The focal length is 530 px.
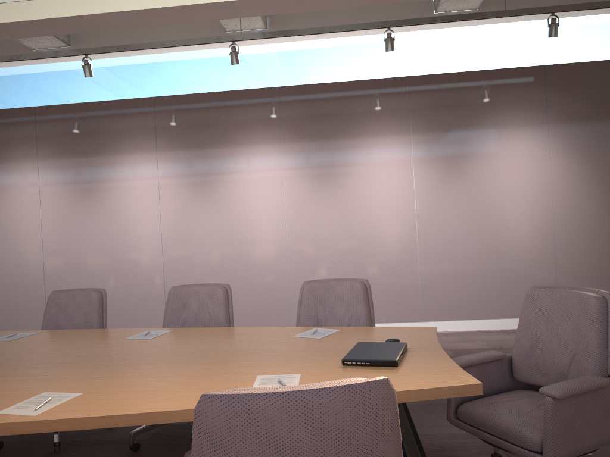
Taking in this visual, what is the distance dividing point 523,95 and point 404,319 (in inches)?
116

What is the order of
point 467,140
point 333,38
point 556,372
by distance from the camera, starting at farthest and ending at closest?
point 333,38, point 467,140, point 556,372

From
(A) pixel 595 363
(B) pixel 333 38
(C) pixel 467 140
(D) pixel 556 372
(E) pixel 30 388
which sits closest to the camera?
(E) pixel 30 388

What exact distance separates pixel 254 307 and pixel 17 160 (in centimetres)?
356

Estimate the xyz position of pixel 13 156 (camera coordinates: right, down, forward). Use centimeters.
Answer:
(-370, -91, 671)

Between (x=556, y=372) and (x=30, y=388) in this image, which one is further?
(x=556, y=372)

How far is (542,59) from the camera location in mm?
6421

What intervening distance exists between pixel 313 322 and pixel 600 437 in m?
1.78

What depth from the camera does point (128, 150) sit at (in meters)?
6.57

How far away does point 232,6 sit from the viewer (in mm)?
4180

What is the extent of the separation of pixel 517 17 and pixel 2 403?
6.52 meters

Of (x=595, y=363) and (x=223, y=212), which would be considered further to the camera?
(x=223, y=212)

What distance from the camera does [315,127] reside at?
250 inches

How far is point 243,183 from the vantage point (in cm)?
644

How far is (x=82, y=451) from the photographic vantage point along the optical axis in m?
3.29

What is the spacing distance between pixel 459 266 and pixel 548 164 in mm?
1556

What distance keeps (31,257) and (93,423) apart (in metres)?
5.74

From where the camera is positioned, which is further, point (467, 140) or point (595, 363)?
point (467, 140)

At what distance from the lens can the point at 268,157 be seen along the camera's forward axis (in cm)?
641

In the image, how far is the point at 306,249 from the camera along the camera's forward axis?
6.37 metres

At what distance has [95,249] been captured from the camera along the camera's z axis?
21.7ft

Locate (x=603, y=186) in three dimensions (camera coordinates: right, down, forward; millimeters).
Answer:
(3415, -481, 6051)

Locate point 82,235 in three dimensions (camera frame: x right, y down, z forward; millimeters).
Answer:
(-2794, 94, 6634)
